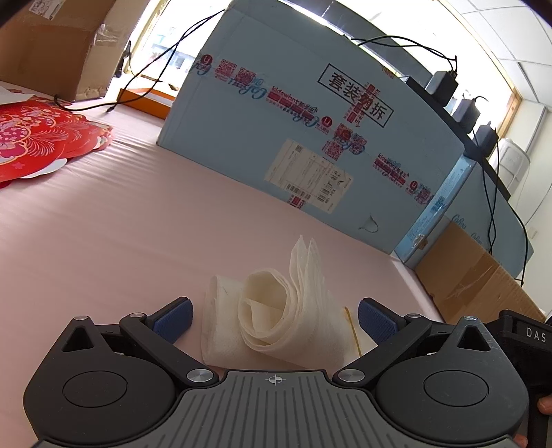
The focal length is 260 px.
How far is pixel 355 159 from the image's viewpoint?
387mm

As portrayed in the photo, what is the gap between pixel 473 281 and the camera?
0.340 m

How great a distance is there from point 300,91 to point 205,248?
0.866 ft

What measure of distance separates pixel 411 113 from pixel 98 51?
57.7cm

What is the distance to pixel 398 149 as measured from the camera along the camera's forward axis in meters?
0.382

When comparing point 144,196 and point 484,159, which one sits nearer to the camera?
point 144,196

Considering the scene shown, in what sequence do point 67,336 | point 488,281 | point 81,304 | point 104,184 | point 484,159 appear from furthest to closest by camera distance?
1. point 484,159
2. point 488,281
3. point 104,184
4. point 81,304
5. point 67,336

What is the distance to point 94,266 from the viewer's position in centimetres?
13.6

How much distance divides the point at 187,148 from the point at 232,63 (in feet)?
0.468

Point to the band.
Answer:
(353, 330)

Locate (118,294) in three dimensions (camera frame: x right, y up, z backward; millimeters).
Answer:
(-96, -34, -133)

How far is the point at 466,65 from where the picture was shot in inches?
75.32

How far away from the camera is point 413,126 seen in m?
0.360

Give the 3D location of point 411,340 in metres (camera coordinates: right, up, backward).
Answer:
(0.045, -0.035, -0.073)

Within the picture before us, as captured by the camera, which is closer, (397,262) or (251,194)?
(251,194)

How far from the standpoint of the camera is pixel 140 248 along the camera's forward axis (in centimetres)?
17.4

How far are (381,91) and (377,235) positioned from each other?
26.2cm

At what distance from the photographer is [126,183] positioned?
0.747 feet

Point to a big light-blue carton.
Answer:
(311,144)
